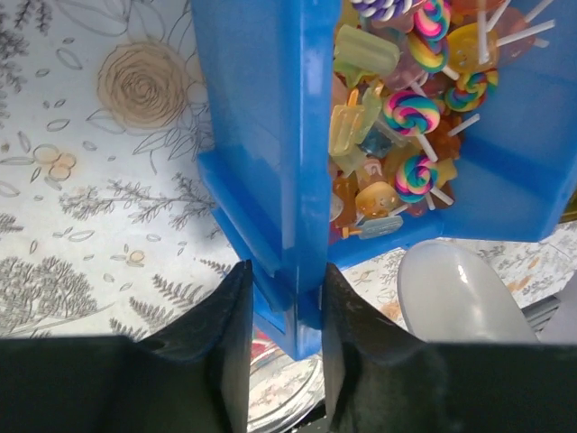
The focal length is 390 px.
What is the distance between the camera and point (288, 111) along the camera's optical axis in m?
0.095

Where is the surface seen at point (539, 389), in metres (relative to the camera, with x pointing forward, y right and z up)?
(0.031, 0.021, -0.014)

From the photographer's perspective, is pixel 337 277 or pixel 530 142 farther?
pixel 530 142

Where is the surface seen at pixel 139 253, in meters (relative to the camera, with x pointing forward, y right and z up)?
(0.218, -0.083, -0.020)

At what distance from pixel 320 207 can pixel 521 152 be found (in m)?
0.136

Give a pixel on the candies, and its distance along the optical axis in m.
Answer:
[402, 113], 0.183 m

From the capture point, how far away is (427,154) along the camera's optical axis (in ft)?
0.639

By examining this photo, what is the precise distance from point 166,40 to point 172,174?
6.5cm

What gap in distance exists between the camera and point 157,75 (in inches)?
6.89

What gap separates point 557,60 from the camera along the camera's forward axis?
6.46 inches

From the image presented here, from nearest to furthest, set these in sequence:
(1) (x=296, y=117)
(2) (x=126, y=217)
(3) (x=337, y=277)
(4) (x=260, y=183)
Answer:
1. (1) (x=296, y=117)
2. (3) (x=337, y=277)
3. (4) (x=260, y=183)
4. (2) (x=126, y=217)

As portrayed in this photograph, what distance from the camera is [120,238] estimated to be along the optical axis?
0.207 m

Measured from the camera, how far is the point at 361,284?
0.349 metres

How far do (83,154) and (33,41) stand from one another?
0.048m

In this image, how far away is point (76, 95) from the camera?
0.535 feet

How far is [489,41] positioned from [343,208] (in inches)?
4.07

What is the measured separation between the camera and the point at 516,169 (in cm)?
19.6

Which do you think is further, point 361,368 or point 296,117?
point 296,117
